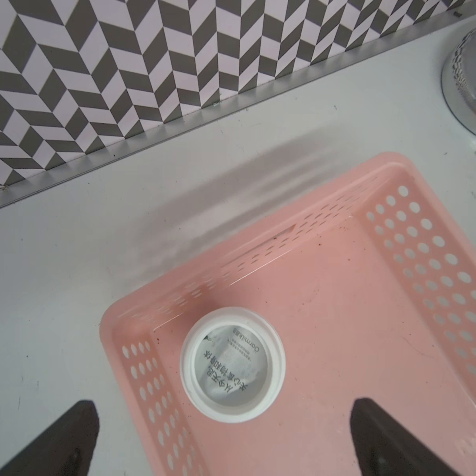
distance left right from fingers to the lid in cm?
=> 1.6 cm right.
Estimate the camera's range to the lid.
Options: 38.2 cm | 18.2 cm
=> 18.2 cm
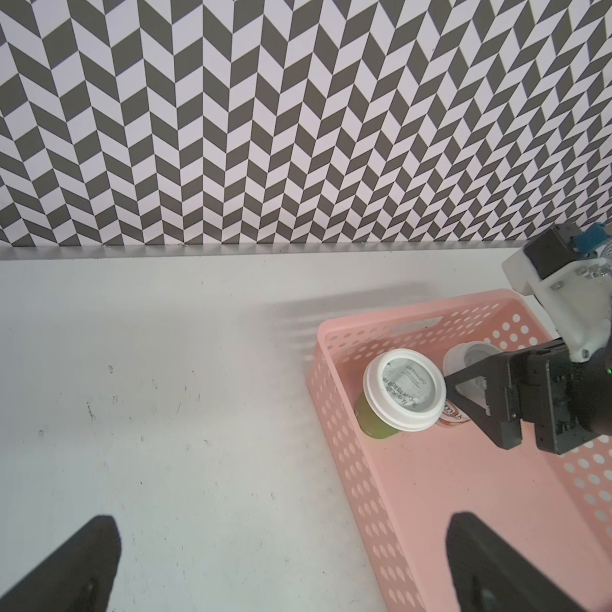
distance left right from fingers to the pink perforated basket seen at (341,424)?
Options: 6.9 cm left | 6.9 cm right
=> 6.9 cm right
Estimate the camera's range to the green-sided yogurt tub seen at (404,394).
Options: 60.5 cm | 30.7 cm | 15.6 cm | 8.0 cm
=> 30.7 cm
